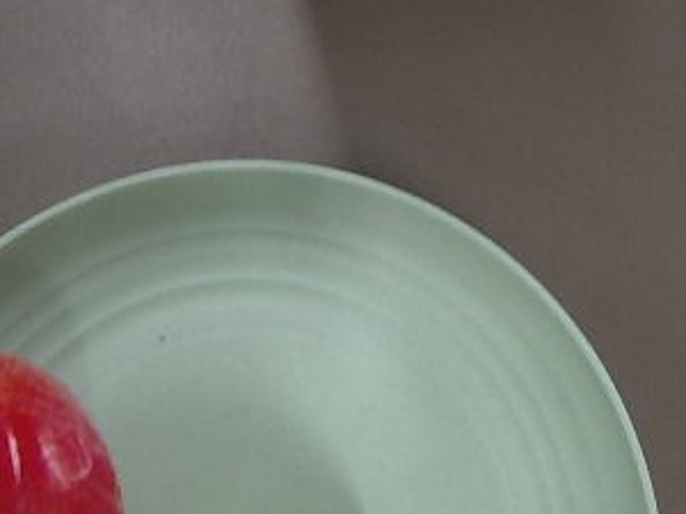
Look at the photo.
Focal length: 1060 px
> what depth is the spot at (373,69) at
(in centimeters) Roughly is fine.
36 cm
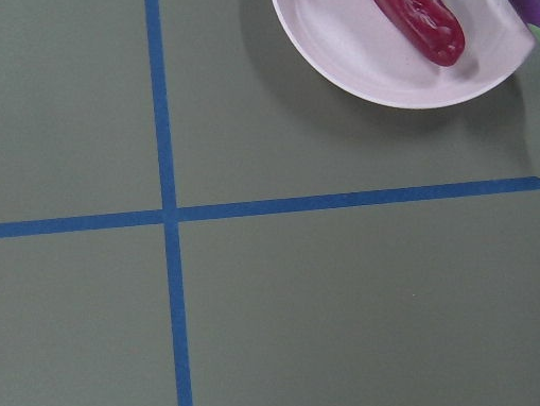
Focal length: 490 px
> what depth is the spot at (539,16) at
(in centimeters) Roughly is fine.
30 cm
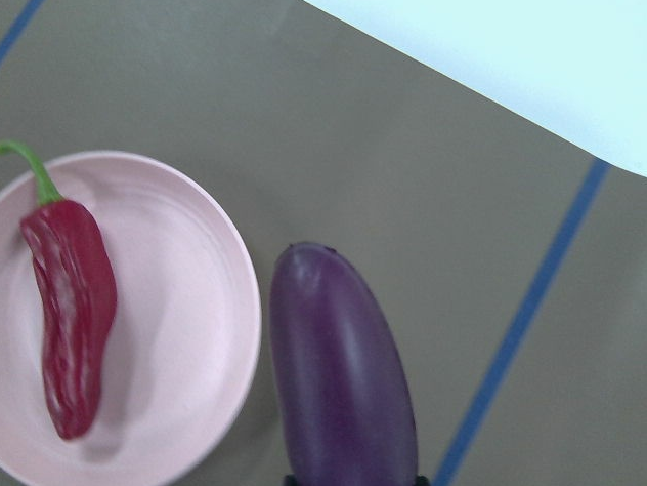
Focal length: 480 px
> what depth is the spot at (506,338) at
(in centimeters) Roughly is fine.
29 cm
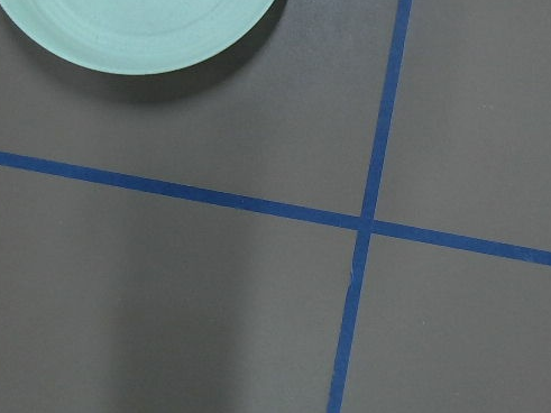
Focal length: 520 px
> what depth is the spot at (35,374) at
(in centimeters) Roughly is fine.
39 cm
